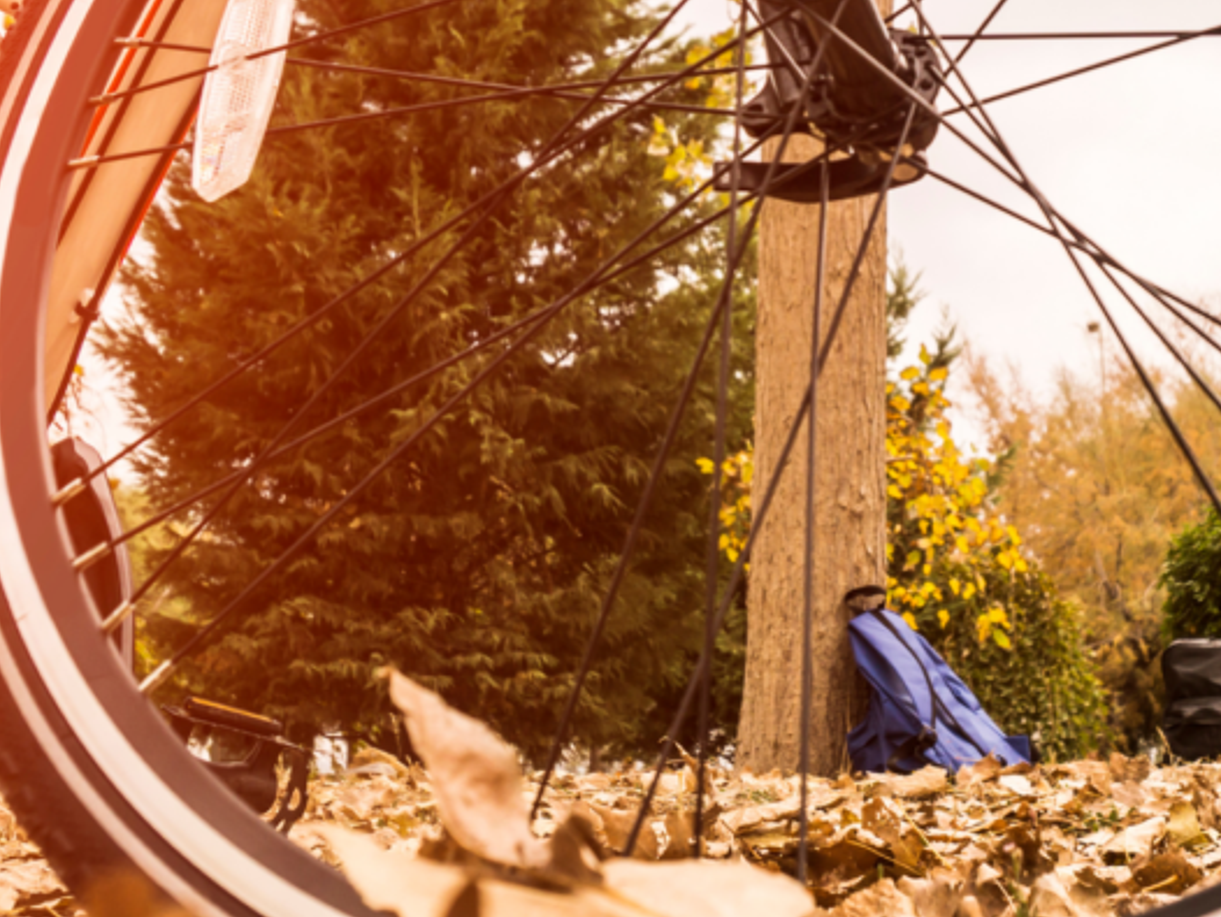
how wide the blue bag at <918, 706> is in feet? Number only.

0.9

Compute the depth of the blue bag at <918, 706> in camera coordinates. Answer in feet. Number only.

8.9

